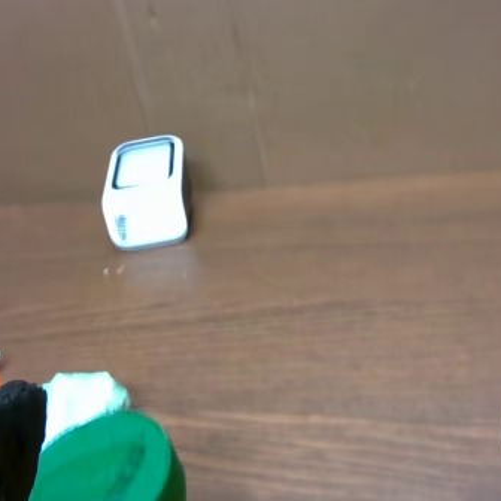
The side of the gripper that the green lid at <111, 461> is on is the left.
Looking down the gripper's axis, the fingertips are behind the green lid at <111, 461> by 7.0 cm.
